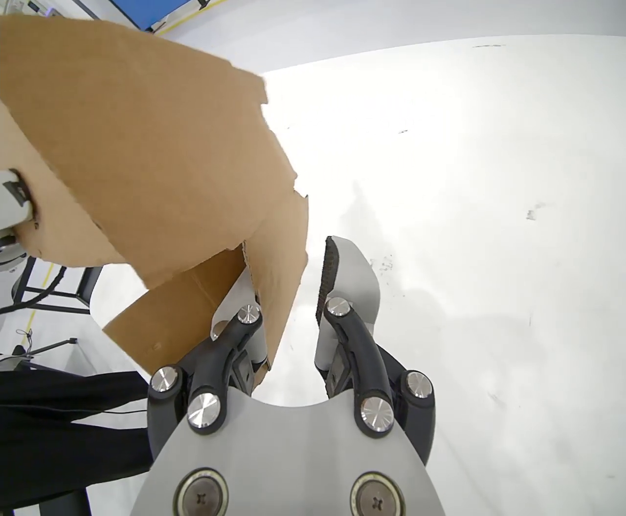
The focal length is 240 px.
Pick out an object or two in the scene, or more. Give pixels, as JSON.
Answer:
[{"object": "carton", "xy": [137, 161]}]

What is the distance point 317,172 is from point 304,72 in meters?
0.22

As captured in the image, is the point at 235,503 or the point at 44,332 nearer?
the point at 235,503

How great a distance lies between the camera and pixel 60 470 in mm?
519

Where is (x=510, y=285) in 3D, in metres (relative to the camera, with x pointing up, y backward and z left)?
(-0.027, -0.189, -0.184)

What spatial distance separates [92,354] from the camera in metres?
1.64

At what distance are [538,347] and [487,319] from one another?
40 mm

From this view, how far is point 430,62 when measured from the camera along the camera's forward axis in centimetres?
28.7

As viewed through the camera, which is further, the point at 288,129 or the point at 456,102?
the point at 288,129

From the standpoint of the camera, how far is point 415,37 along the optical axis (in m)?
1.16

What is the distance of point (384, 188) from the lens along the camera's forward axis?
0.889 ft

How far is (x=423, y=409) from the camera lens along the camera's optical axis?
63mm

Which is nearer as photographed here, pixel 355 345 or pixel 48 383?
pixel 355 345

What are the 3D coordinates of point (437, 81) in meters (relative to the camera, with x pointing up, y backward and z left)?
(0.214, -0.274, -0.177)

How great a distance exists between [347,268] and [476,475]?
212mm

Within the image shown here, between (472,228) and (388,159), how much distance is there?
4.90 inches

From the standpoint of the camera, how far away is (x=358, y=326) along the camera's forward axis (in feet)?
0.27

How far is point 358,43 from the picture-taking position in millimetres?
1343
